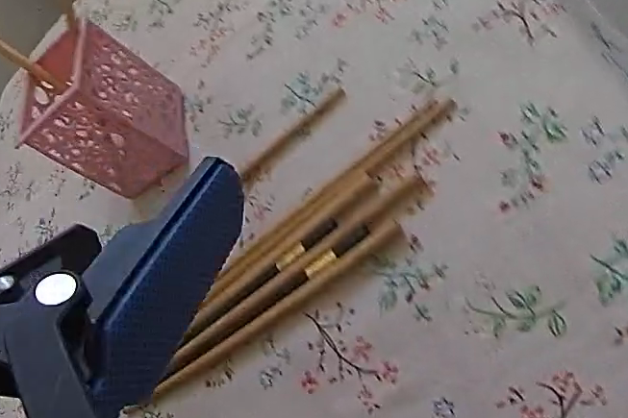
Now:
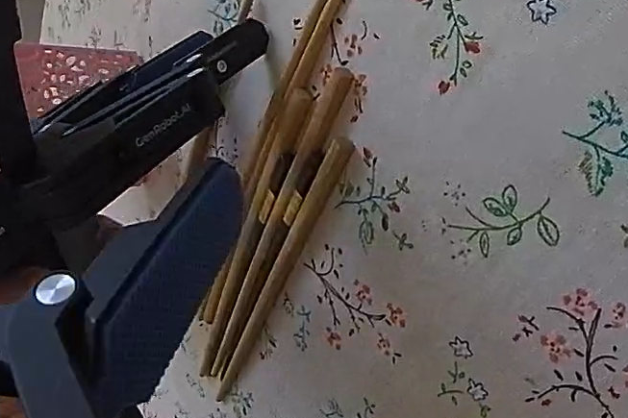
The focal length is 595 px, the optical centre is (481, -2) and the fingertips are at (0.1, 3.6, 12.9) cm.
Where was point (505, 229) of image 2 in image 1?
[521, 318]
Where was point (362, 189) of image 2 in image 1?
[398, 266]
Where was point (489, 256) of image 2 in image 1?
[500, 336]
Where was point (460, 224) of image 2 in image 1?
[482, 308]
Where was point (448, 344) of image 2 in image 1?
[433, 403]
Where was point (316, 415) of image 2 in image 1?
out of view
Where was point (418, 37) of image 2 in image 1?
[493, 167]
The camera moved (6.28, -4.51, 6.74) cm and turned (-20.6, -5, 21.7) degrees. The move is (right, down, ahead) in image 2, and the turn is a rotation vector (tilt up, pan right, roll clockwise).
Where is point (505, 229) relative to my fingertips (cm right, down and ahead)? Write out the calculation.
In image 1: (521, 318)
Lens distortion: too large to triangulate
Depth by eye ~ 18.5 cm
Right of the camera ~ 0.8 cm
Down from the camera ~ 7.6 cm
Offset = (right, down, depth) - fingertips = (0.8, 7.6, 18.5) - (0.1, 3.6, 12.9) = (0.7, 4.0, 5.6) cm
Would the fingertips close on that exact spot? no
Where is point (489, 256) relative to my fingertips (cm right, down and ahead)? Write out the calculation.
In image 1: (500, 336)
Lens distortion: too large to triangulate
Depth by eye ~ 18.7 cm
Right of the camera ~ 0.3 cm
Down from the camera ~ 8.7 cm
Offset = (right, down, depth) - fingertips = (0.3, 8.7, 18.7) - (0.1, 3.6, 12.9) = (0.2, 5.1, 5.8) cm
Would the fingertips close on that exact spot? no
